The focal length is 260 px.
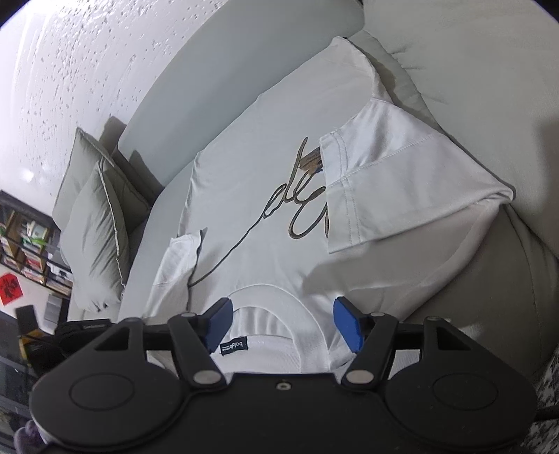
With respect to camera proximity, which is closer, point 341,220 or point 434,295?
point 434,295

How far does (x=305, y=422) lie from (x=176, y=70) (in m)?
0.748

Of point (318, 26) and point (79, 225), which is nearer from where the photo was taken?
point (318, 26)

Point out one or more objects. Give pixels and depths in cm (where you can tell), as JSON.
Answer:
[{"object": "white T-shirt", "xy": [262, 175], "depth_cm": 36.5}, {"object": "neck label", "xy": [235, 346], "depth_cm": 22.8}, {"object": "bookshelf", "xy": [24, 244]}]

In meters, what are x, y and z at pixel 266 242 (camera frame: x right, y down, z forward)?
(-0.020, 0.000, 0.282)

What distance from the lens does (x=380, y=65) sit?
11.99 inches

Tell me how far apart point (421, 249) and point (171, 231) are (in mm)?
524

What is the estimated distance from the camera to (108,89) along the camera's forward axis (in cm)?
64.5

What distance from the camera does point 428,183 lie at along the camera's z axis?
0.561ft

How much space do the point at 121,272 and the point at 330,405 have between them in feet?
2.787

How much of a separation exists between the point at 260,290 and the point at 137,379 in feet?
0.657

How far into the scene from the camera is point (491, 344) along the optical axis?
0.102 metres

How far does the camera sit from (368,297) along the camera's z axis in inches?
6.67

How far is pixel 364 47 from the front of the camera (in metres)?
0.352

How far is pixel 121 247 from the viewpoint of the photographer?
2.380 ft

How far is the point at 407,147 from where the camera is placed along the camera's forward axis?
0.197 meters

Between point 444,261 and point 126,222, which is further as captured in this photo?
point 126,222

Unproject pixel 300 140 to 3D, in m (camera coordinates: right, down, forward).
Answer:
(0.022, -0.143, 0.342)
